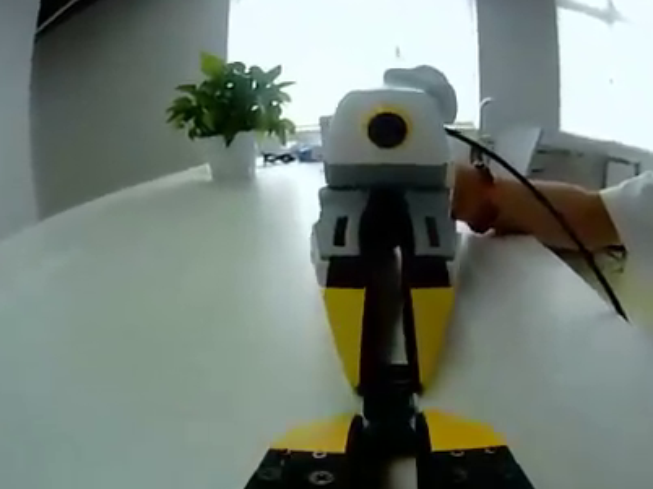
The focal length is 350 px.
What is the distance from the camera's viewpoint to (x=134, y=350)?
171mm

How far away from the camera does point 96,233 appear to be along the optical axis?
450mm

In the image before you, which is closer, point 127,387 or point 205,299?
point 127,387

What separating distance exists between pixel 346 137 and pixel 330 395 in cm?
13.4

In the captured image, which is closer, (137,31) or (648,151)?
(648,151)

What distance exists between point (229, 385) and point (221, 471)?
4.9cm

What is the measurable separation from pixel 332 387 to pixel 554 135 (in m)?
2.299

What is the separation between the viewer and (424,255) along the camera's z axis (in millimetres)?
175

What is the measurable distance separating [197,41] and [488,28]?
1.968 meters

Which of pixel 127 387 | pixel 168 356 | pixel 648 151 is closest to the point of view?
pixel 127 387

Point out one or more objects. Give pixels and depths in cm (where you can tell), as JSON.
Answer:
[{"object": "black plastic buckle", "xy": [389, 402], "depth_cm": 12.0}, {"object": "white table", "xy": [88, 351]}, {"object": "black cable", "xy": [543, 197]}, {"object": "potted plant", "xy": [231, 108], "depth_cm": 77.9}]

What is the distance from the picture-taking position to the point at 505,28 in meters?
1.657

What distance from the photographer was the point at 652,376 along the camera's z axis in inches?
4.13

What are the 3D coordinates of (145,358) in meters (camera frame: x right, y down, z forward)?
(-0.102, 0.061, 0.163)

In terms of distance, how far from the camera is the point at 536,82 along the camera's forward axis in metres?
1.718

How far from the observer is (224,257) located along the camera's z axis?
30.7 cm

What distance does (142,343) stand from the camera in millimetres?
177

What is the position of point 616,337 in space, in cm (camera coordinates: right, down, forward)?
(16.5, 5.4, 14.0)
